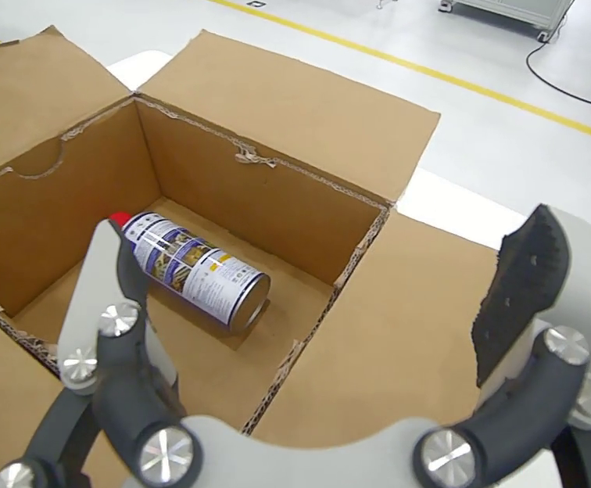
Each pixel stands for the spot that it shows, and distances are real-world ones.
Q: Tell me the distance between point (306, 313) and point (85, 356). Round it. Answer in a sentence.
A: The segment joining point (306, 313) and point (85, 356) has a length of 34 centimeters.
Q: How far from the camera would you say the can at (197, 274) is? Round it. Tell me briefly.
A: The depth at the can at (197, 274) is 37 centimeters.
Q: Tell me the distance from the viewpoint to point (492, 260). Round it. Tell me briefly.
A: The photo places point (492, 260) at a depth of 28 centimeters.
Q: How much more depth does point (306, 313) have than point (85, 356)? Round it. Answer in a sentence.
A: Subtracting the depth of point (85, 356) from that of point (306, 313) gives 33 centimeters.
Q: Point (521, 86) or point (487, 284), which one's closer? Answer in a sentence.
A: Comparing how far point (487, 284) and point (521, 86) are from the camera, the nearer is point (487, 284).
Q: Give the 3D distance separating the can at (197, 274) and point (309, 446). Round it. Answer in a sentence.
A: In the real scene, the can at (197, 274) and point (309, 446) are separated by 21 centimeters, point to point.
